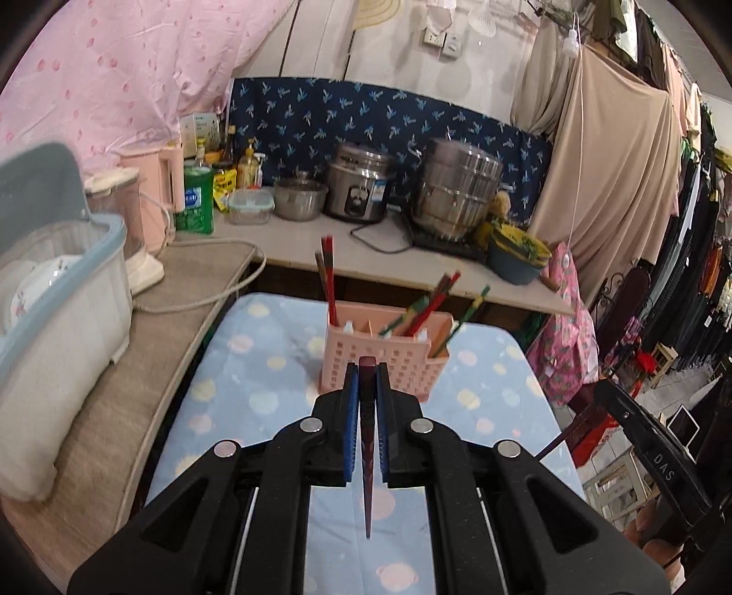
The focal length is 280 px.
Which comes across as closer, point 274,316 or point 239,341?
point 239,341

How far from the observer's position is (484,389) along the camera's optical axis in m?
0.495

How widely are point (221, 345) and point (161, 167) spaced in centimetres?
41.4

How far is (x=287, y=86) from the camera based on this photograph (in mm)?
874

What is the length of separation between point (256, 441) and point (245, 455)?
12.97 inches

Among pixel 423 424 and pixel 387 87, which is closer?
pixel 423 424

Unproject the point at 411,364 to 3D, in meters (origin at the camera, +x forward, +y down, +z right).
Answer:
(0.386, 0.094, 0.063)

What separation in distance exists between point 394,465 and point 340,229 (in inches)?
34.82

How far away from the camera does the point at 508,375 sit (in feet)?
1.762

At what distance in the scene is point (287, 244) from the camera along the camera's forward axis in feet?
2.428

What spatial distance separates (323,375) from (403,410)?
0.337 m

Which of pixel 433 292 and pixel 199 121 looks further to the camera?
pixel 199 121

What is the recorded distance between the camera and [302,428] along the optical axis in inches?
2.94

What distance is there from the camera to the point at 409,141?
1.030 m

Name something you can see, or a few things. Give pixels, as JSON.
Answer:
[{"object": "white lidded bin", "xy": [60, 321]}, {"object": "dark red chopstick", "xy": [367, 458]}, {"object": "pink perforated utensil basket", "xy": [389, 357]}]

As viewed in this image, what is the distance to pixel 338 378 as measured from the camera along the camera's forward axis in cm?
39.8

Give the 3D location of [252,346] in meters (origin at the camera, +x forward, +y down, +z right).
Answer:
(0.474, 0.089, -0.207)

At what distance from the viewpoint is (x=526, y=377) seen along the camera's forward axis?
54.1 centimetres
